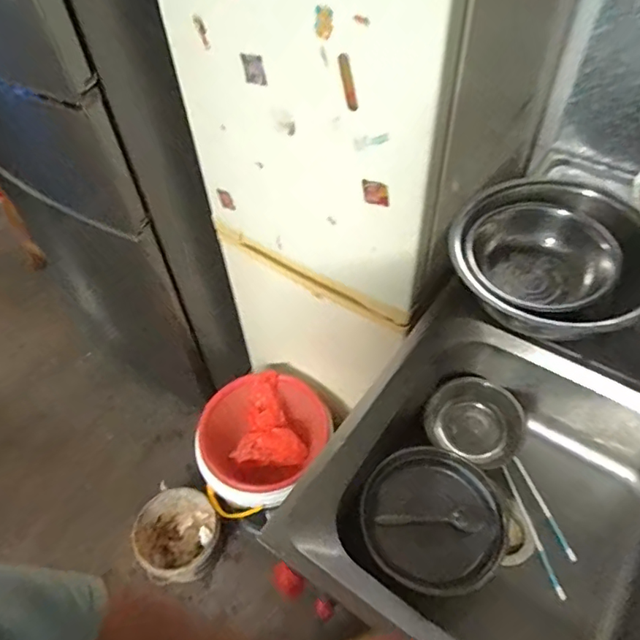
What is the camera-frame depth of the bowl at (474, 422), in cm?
89.8
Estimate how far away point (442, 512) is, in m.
0.745
